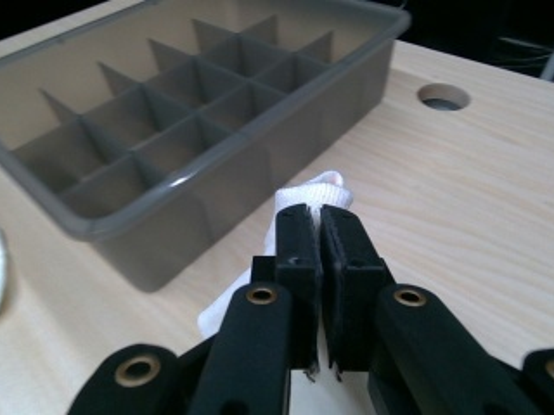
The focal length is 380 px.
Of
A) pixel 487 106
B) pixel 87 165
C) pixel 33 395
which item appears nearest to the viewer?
pixel 33 395

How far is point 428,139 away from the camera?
0.324 m

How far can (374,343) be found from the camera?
7.2cm

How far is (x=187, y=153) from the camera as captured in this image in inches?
11.66

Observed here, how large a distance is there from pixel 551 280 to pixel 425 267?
0.074 m

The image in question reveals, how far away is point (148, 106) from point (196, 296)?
0.188 metres

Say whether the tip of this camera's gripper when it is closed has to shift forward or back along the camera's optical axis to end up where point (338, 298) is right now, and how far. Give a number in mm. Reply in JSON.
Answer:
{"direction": "back", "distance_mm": 37}

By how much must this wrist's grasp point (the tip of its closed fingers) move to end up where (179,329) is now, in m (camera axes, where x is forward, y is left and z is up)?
(0.112, 0.067, -0.066)

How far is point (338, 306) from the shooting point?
7.5cm

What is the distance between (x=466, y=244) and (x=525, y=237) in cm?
4.0

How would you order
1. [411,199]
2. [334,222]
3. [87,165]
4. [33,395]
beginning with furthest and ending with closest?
[87,165] > [411,199] > [33,395] > [334,222]

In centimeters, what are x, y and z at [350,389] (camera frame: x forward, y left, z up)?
(19.7, -3.9, -9.6)

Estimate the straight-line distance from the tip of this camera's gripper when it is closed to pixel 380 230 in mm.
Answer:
164

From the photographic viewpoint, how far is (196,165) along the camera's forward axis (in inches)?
7.90

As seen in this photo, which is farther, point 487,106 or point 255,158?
point 487,106

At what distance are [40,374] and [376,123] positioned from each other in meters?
0.312

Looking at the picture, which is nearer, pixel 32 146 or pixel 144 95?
pixel 32 146

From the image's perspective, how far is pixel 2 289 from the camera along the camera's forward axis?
0.242 metres

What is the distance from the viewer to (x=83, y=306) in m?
0.238

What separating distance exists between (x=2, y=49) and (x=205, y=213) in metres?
0.476

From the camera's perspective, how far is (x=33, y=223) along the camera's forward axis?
11.38 inches

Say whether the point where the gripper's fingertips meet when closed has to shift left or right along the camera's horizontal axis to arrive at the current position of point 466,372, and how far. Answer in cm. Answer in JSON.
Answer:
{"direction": "right", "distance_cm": 1.7}

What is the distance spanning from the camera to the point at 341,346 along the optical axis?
0.250ft

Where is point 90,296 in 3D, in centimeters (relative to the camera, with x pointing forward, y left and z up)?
(24.3, 12.1, -5.8)

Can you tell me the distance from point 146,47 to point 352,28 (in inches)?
8.22

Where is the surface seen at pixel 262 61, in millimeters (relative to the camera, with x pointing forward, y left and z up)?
(376, 15, 146)
